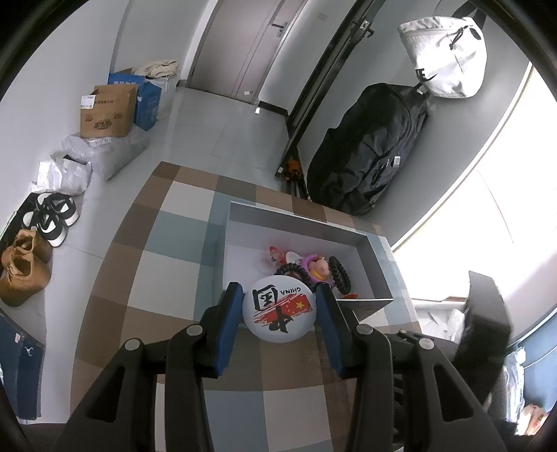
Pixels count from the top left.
Query: What's the distance to the black backpack at [369, 153] from the camera position?
Result: 0.465 meters
Query: The grey box at [303, 223] closer than the round white badge at [279, 313]? Return a boolean.
Result: false
Query: Is pixel [258, 55] set back farther from the camera than pixel [407, 170]? Return a boolean.
Result: true
Query: Say which is nearer to the lens: pixel [250, 102] or pixel [286, 152].
Result: pixel [286, 152]
Query: Estimate how far from the lens the checked tablecloth at [146, 264] is.
Result: 0.183 meters
Query: What's the z-distance of pixel [291, 290] from the camera?
Result: 0.118 meters
